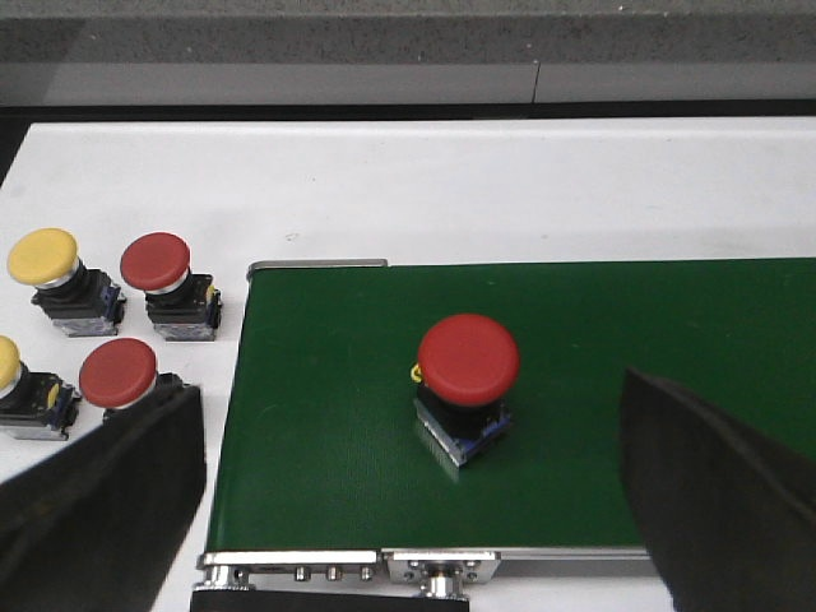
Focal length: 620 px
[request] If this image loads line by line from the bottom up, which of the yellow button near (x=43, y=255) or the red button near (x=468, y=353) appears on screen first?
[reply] the red button
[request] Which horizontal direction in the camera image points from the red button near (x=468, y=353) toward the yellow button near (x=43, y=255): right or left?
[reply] left
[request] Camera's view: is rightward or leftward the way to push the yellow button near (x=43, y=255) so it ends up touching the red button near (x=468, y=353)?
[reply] rightward
